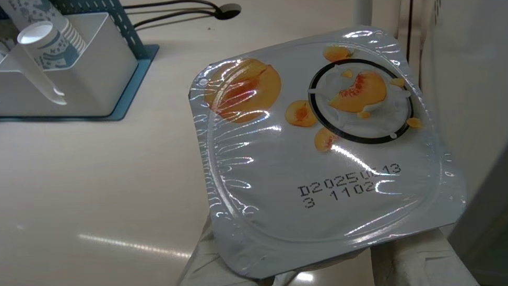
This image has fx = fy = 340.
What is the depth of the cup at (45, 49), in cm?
49.6
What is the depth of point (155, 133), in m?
0.541
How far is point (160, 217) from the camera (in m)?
0.453
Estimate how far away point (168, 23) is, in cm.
70.9
